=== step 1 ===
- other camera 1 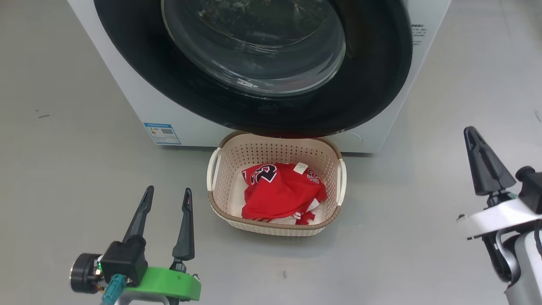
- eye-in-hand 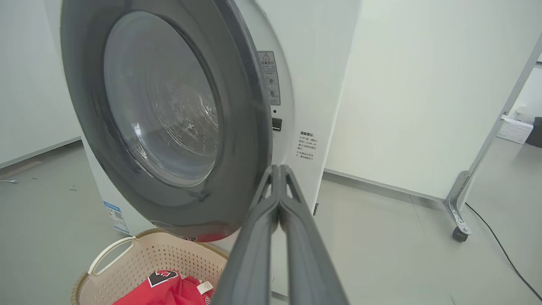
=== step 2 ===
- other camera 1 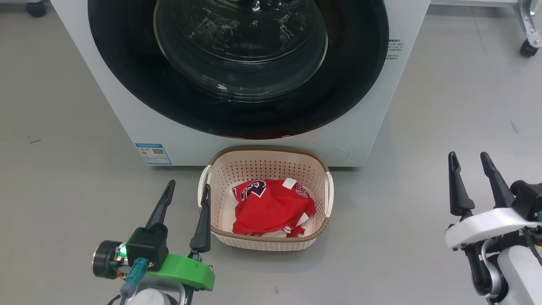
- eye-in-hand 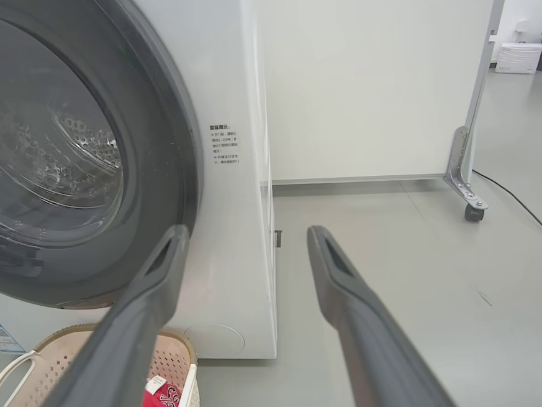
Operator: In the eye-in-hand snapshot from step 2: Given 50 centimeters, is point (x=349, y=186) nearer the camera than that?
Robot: no
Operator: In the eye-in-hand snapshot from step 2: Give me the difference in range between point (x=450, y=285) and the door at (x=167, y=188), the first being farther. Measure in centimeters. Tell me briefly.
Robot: by 36.6 centimeters
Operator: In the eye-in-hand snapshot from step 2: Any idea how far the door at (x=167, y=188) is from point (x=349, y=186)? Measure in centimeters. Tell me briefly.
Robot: Approximately 89.2 centimeters.
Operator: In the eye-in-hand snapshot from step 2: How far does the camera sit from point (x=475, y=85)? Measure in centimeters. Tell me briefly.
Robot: Maybe 88.9 centimeters.
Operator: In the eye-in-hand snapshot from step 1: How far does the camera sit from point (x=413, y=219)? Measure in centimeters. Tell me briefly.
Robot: 84.0 centimeters from the camera.
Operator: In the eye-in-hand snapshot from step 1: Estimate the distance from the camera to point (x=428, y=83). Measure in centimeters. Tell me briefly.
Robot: Somewhere near 71.8 centimeters.
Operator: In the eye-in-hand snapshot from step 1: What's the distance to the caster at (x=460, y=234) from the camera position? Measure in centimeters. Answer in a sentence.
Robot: The depth is 73.3 centimeters.
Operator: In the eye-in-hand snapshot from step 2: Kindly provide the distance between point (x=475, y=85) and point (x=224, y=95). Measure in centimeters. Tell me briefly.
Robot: Straight line: 85.6 centimeters.
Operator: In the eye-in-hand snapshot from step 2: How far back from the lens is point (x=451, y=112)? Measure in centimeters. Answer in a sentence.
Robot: The depth is 92.0 centimeters.
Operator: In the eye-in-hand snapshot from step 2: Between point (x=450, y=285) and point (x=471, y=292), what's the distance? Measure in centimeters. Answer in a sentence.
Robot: It's about 3.8 centimeters.
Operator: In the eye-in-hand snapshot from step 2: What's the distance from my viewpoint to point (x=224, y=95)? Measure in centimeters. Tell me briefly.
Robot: About 30.1 centimeters from the camera.
